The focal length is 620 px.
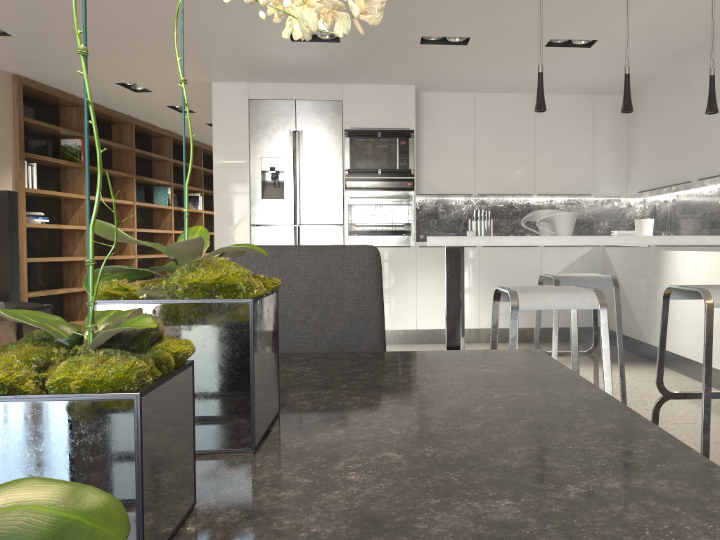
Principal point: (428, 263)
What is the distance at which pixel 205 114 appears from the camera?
23.6 ft

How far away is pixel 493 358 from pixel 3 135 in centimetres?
587

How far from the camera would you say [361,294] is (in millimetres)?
1433

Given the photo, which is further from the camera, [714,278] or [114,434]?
[714,278]

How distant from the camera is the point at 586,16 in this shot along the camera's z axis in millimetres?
4164

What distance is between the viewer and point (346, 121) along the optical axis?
19.3 feet

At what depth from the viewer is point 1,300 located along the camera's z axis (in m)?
3.34

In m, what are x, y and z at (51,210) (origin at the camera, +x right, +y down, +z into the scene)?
(-3.86, -0.55, 6.34)

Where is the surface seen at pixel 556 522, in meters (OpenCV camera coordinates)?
(0.09, 0.19, 0.45)

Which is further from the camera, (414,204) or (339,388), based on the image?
(414,204)

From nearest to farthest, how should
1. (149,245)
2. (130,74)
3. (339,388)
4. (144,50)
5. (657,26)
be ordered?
(149,245)
(339,388)
(657,26)
(144,50)
(130,74)

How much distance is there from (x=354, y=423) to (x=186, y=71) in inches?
215

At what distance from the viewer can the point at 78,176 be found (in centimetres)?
646

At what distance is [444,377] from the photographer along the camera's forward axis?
0.94 m

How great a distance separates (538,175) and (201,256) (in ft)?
19.3

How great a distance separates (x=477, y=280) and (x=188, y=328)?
547 centimetres

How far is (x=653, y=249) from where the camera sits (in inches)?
195

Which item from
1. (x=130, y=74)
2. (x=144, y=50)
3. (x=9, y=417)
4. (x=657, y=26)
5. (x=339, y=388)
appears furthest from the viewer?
(x=130, y=74)

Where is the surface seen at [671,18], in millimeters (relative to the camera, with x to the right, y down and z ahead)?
(1661, -1669, 4210)

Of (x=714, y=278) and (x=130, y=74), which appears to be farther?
(x=130, y=74)

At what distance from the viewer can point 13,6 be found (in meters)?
3.95

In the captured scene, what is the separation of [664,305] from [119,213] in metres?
6.77

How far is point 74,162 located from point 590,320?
216 inches
